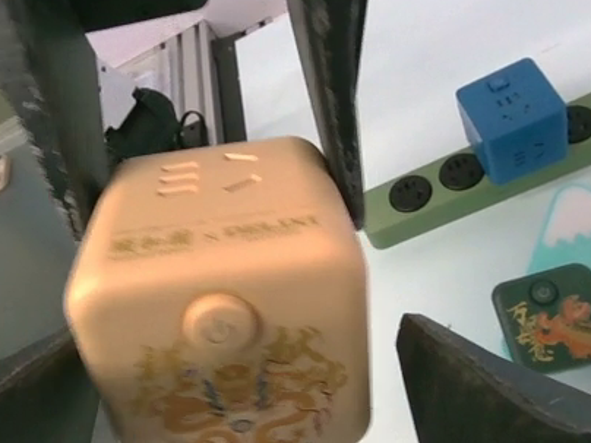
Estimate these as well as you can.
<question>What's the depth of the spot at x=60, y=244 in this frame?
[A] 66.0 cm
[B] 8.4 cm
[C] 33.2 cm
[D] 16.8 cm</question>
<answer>A</answer>
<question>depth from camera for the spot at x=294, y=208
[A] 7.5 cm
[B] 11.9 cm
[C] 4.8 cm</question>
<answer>B</answer>
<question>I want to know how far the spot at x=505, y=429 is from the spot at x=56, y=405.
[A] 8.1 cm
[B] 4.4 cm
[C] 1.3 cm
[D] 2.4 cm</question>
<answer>A</answer>
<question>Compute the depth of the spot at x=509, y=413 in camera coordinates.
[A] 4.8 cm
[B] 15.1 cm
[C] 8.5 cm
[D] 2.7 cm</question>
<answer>C</answer>
